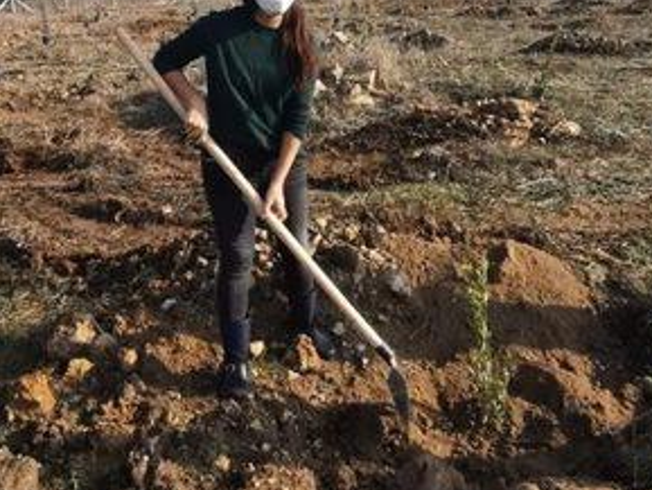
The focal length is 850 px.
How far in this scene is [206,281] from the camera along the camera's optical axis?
4075 mm

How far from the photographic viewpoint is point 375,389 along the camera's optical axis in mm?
3472

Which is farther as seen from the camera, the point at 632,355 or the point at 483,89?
the point at 483,89

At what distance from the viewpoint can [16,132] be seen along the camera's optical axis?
956 centimetres

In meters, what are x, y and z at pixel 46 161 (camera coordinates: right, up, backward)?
(-2.63, 0.80, -8.07)

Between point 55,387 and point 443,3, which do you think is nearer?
point 55,387

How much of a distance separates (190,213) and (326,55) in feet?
21.7

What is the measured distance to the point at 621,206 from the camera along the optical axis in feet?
18.4

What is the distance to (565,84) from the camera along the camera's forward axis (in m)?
10.3

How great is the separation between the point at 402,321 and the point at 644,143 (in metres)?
4.59

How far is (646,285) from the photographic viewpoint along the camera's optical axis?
13.8 feet

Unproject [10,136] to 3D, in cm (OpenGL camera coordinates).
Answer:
(-341, 119, -926)

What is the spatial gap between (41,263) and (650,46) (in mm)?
11457

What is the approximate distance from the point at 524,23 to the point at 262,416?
1787 cm

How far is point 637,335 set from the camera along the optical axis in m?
3.88

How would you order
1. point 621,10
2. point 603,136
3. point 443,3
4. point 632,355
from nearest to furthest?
1. point 632,355
2. point 603,136
3. point 621,10
4. point 443,3

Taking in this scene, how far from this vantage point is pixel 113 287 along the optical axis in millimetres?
4484

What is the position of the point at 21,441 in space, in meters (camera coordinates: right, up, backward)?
(-1.12, -0.71, -3.31)

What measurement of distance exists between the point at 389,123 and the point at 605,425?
5270 mm

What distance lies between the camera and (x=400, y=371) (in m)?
3.28

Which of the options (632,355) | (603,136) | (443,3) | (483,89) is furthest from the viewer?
(443,3)

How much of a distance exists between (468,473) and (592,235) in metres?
2.27
